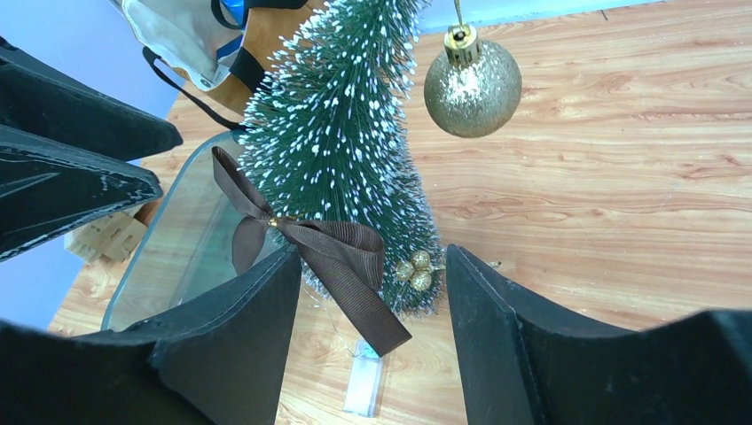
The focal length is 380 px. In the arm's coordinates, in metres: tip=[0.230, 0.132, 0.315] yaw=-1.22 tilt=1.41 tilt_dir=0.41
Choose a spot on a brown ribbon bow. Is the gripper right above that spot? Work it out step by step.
Brown ribbon bow: at (340, 247)
Going straight down, the gripper lands at: (357, 256)
Offset right in the picture ≈ -0.005 m
Offset up in the picture ≈ 0.003 m
Picture right, in the arm's axes = (cos(yaw), sin(yaw)) = (cos(-1.22), sin(-1.22)) = (0.344, -0.939)
Picture up, in the arm's axes = (-sin(yaw), cos(yaw)) = (0.939, 0.344)
Move = offset right · picture right + offset up · picture up = -0.005 · (0.344, -0.939) + 0.003 · (0.939, 0.344) = (0.001, 0.006) m
New position = tip + move = (0.230, 0.132) + (0.001, 0.006) = (0.231, 0.138) m
Distance to move = √(0.001² + 0.006²) = 0.006 m
Lined up (within 0.02 m)? 0.006 < 0.02, so yes
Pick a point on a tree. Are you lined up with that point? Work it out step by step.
Tree: at (325, 159)
Going straight down, the gripper lands at: (357, 256)
Offset right in the picture ≈ -0.001 m
Offset up in the picture ≈ 0.028 m
Picture right, in the arm's axes = (cos(yaw), sin(yaw)) = (cos(-1.22), sin(-1.22)) = (0.344, -0.939)
Picture up, in the arm's axes = (-sin(yaw), cos(yaw)) = (0.939, 0.344)
Move = offset right · picture right + offset up · picture up = -0.001 · (0.344, -0.939) + 0.028 · (0.939, 0.344) = (0.026, 0.011) m
New position = tip + move = (0.230, 0.132) + (0.026, 0.011) = (0.256, 0.143) m
Distance to move = √(0.026² + 0.011²) = 0.028 m
Lined up (within 0.02 m)? 0.028 ≥ 0.02, so no
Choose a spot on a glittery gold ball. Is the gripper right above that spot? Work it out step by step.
Glittery gold ball: at (421, 279)
Going straight down, the gripper lands at: (357, 256)
Offset right in the picture ≈ 0.000 m
Offset up in the picture ≈ 0.029 m (as if seen from straight overhead; perspective puts the point's pixel below the landing spot)
Picture right, in the arm's axes = (cos(yaw), sin(yaw)) = (cos(-1.22), sin(-1.22)) = (0.344, -0.939)
Picture up, in the arm's axes = (-sin(yaw), cos(yaw)) = (0.939, 0.344)
Move = offset right · picture right + offset up · picture up = 0.000 · (0.344, -0.939) + 0.029 · (0.939, 0.344) = (0.027, 0.010) m
New position = tip + move = (0.230, 0.132) + (0.027, 0.010) = (0.257, 0.142) m
Distance to move = √(0.027² + 0.010²) = 0.029 m
Lined up (within 0.02 m)? 0.029 ≥ 0.02, so no
